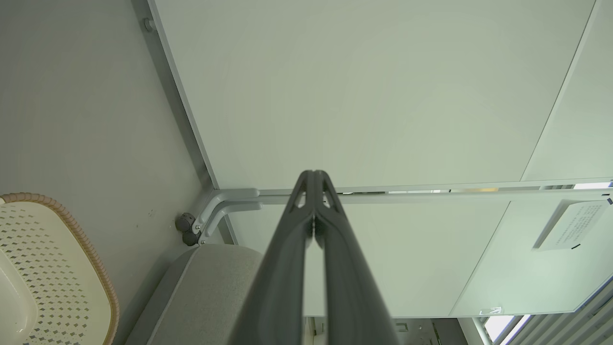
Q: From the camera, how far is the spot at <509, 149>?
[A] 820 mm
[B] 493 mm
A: [A] 820 mm
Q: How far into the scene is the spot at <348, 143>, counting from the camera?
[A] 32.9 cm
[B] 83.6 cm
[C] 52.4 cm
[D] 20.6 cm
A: [B] 83.6 cm
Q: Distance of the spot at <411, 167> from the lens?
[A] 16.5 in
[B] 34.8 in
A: [B] 34.8 in
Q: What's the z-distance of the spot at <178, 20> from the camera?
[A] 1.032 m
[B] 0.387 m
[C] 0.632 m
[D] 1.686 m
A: [C] 0.632 m
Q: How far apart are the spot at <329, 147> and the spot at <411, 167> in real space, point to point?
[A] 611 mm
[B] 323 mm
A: [B] 323 mm
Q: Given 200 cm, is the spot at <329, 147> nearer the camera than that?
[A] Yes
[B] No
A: [A] Yes
